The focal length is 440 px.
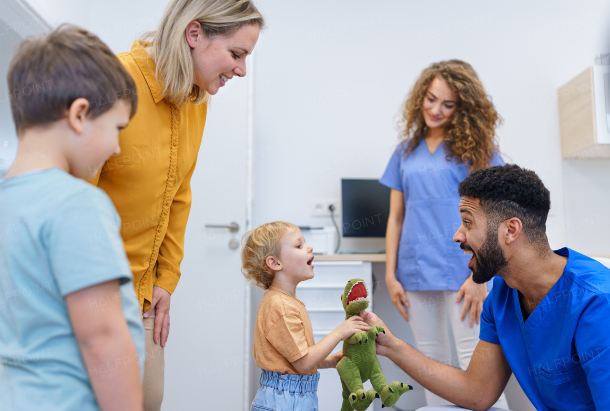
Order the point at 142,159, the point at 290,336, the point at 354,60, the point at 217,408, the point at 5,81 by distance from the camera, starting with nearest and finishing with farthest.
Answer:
the point at 142,159, the point at 290,336, the point at 5,81, the point at 217,408, the point at 354,60

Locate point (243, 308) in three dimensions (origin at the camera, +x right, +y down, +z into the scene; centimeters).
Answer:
(-31, 53, 225)

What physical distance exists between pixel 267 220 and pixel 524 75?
5.99 ft

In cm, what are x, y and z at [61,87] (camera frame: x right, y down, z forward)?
(-31, -15, 56)

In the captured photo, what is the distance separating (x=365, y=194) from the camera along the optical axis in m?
2.52

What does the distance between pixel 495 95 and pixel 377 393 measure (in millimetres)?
2210

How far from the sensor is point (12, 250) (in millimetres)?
538

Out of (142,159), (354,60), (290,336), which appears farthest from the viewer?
(354,60)

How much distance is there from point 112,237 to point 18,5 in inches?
71.0

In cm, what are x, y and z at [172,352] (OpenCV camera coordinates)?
(-67, 74, 223)

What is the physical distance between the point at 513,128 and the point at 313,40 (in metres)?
1.35

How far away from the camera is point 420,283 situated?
1784 millimetres

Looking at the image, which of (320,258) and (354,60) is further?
(354,60)

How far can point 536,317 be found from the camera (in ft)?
3.42

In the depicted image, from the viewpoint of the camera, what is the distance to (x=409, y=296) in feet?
6.00

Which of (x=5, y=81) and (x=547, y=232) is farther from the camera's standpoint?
(x=547, y=232)

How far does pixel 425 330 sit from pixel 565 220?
1436 mm

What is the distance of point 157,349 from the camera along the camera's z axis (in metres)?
1.04

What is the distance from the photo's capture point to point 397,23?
2.79 meters

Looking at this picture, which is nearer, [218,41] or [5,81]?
[218,41]

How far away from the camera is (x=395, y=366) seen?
8.34ft

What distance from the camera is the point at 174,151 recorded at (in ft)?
3.39

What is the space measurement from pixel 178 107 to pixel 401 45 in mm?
2097
